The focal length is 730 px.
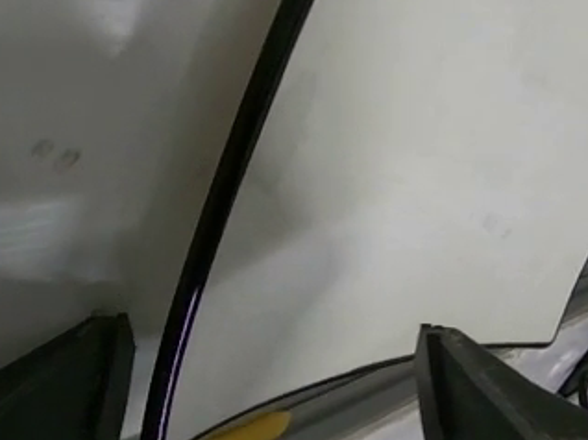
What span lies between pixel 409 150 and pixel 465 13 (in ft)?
0.118

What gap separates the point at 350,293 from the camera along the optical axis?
0.687 feet

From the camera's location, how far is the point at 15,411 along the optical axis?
0.098 meters

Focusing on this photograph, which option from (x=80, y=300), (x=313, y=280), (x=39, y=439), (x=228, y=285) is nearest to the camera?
(x=39, y=439)

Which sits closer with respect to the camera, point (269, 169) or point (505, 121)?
point (269, 169)

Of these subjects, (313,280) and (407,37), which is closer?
(407,37)

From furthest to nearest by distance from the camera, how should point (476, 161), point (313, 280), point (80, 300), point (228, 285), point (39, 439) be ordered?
point (476, 161)
point (313, 280)
point (228, 285)
point (80, 300)
point (39, 439)

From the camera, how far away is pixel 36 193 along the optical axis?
118 mm

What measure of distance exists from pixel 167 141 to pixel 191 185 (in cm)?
1.4

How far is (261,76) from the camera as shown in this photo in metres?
0.123

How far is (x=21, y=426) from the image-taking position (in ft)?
0.324

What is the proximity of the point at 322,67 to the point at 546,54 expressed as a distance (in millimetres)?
88

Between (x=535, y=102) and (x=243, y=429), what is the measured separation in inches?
5.66

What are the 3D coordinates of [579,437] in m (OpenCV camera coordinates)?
(0.034, 0.026, 0.086)

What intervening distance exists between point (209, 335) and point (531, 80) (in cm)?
11.5

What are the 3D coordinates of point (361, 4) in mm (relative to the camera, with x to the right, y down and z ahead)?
(13, -42, 142)

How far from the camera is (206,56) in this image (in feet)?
0.414

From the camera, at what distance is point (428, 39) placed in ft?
0.538

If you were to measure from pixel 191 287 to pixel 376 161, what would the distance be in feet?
0.214

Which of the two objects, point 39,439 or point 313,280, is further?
point 313,280

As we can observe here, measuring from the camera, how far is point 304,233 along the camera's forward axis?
0.176 m

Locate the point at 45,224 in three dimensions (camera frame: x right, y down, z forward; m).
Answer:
(-0.042, 0.001, 0.123)

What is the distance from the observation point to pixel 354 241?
193mm
